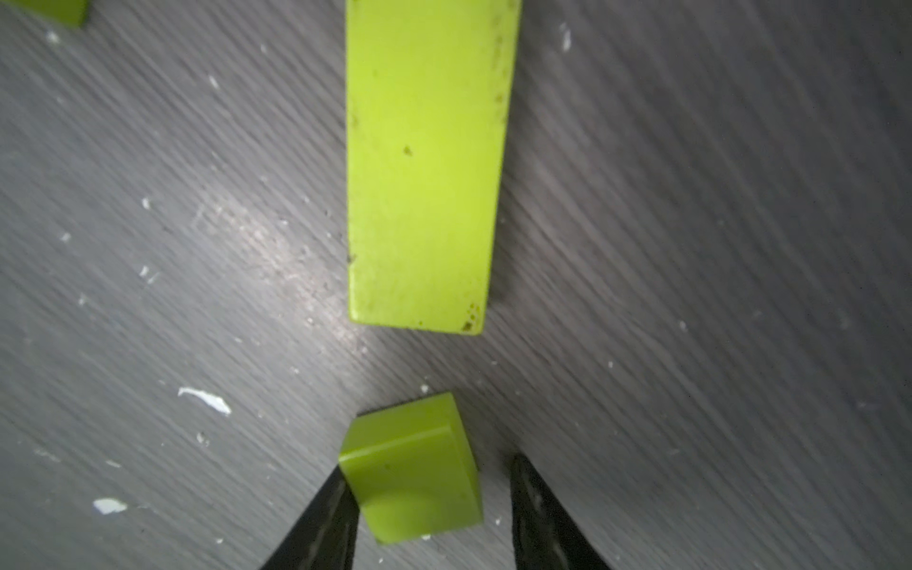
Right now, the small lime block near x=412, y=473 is 1.9 cm from the gripper tips.
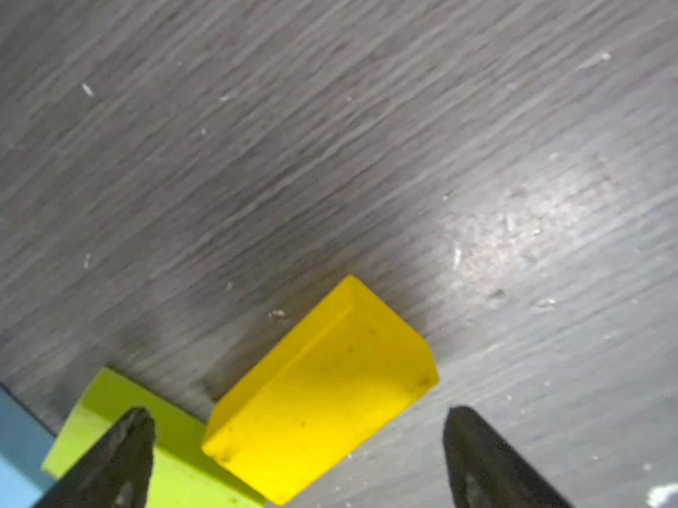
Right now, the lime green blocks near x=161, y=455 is 3.8 cm from the gripper tips.
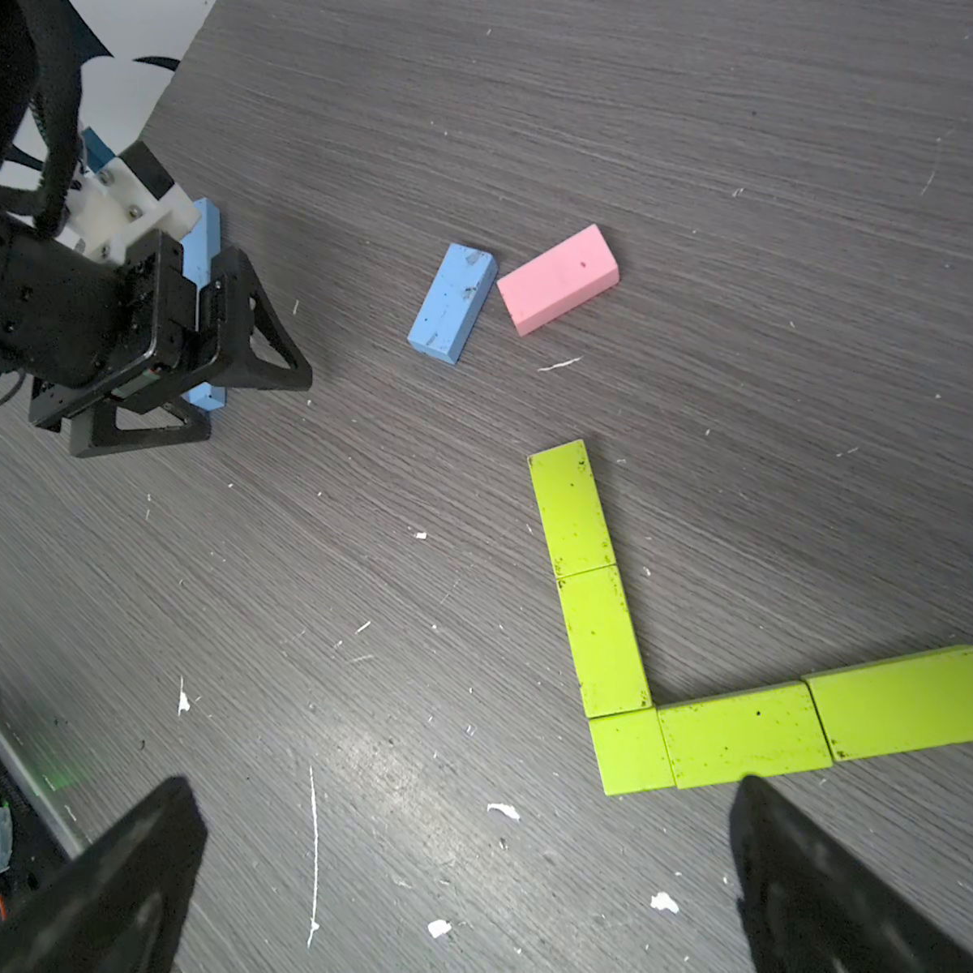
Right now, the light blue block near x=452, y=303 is 26.6 cm from the gripper tips.
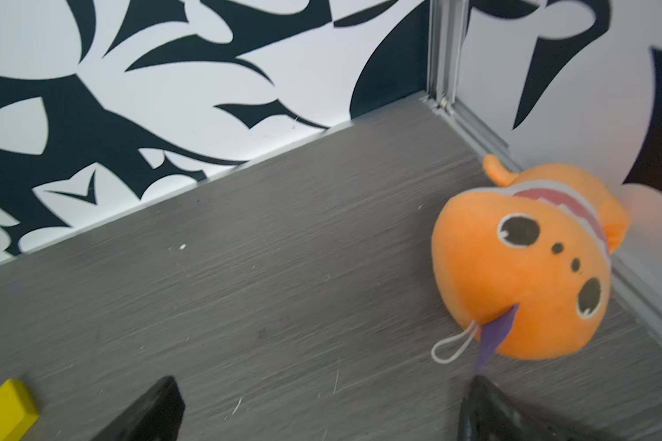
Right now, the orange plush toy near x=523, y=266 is 14.5 cm from the gripper tips.
